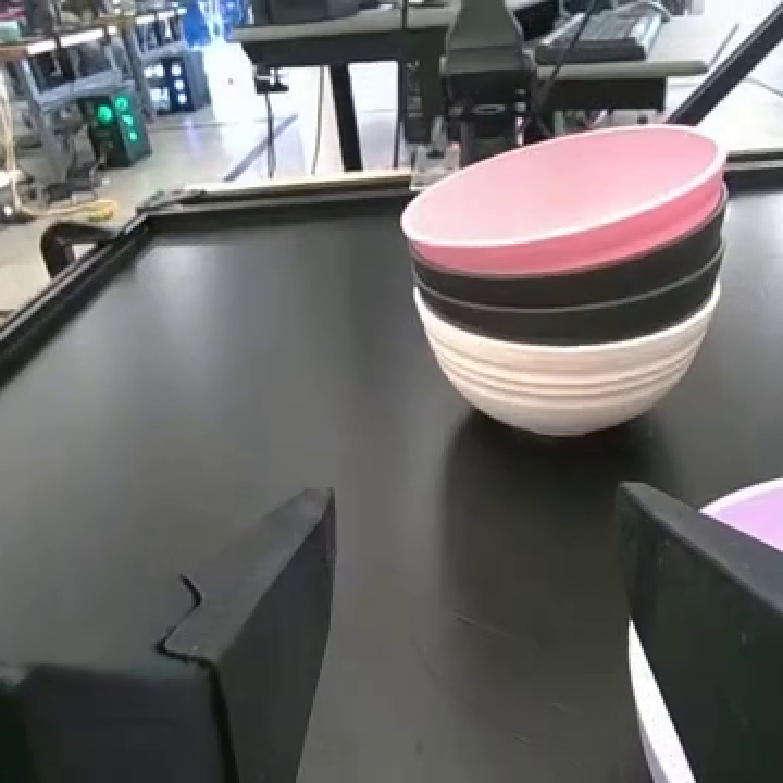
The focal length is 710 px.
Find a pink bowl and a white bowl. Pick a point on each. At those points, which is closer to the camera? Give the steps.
Pink bowl: pixel (575, 203), depth ≈ 39.6 cm
White bowl: pixel (555, 390), depth ≈ 30.9 cm
Depths: 30.9 < 39.6
Answer: white bowl
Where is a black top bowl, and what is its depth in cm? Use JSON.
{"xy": [590, 325], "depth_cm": 29.5}
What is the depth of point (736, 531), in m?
0.09
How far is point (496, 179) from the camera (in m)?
0.39
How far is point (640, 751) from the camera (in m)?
0.23
